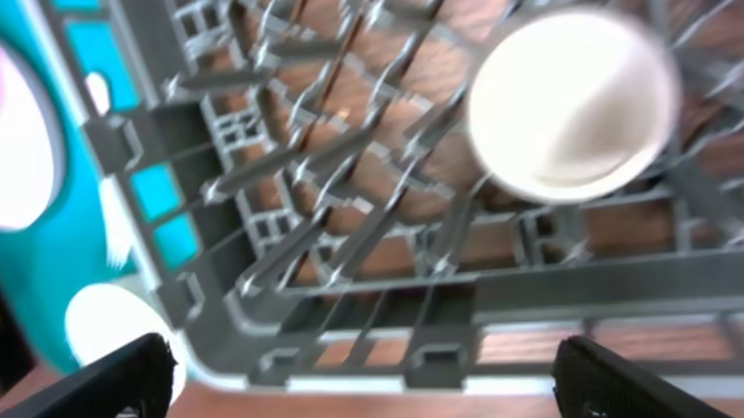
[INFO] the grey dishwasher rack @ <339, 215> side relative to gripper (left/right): Left
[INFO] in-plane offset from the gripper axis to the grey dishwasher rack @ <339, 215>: 1.7 centimetres left, 5.7 centimetres down
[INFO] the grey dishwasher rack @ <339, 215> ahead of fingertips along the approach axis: 18.5 centimetres
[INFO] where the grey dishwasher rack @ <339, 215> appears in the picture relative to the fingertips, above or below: Above
